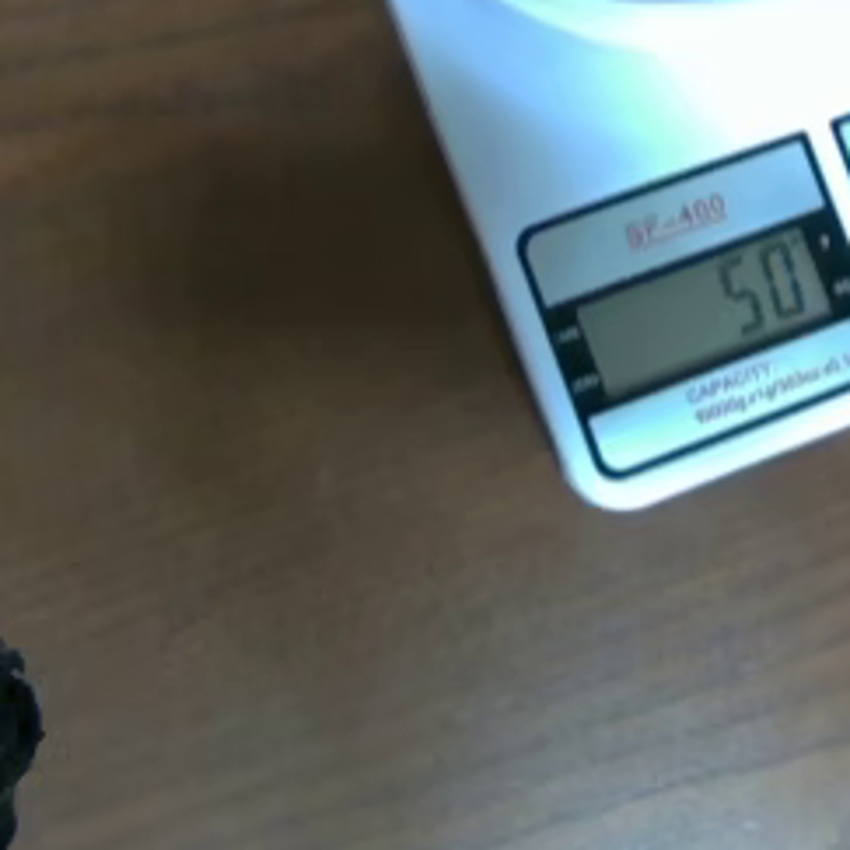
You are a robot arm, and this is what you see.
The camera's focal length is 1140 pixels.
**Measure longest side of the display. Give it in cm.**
5.1 cm

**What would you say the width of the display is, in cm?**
2.0 cm

